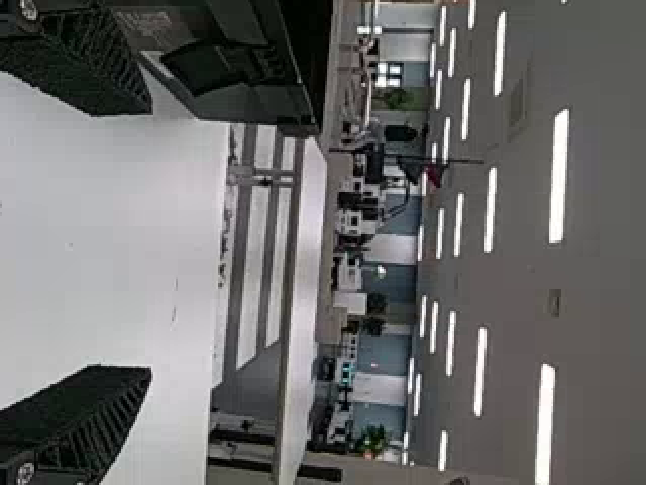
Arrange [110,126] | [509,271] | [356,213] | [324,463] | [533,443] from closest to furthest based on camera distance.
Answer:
[110,126] → [324,463] → [533,443] → [509,271] → [356,213]

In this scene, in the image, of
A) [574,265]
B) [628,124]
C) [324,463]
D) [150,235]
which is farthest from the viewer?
[574,265]

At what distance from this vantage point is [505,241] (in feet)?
19.206

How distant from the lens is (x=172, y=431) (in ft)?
1.693

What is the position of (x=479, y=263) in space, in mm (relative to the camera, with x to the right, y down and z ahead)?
(2527, 344, 7123)

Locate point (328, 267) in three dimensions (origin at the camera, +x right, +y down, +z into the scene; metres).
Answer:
(0.090, 0.467, 8.121)

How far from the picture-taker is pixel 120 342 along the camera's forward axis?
39.6 cm

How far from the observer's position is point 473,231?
7.698m

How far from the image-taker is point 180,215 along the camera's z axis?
0.499 metres

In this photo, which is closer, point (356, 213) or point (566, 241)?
point (566, 241)

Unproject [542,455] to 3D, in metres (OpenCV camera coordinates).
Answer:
(2.039, 1.989, 4.092)

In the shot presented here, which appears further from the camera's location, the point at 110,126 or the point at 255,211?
the point at 255,211

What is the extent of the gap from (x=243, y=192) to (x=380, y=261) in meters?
11.306

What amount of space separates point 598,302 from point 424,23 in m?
11.581

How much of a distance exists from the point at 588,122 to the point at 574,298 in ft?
4.977

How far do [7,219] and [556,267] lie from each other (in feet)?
15.232

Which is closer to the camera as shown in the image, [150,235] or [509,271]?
[150,235]

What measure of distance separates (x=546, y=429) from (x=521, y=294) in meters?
1.573

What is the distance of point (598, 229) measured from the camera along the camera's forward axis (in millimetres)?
3474

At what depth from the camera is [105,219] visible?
36.3cm

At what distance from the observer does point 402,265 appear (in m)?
14.111

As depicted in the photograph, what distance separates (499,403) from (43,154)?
6.189 m

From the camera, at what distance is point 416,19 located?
12702 mm
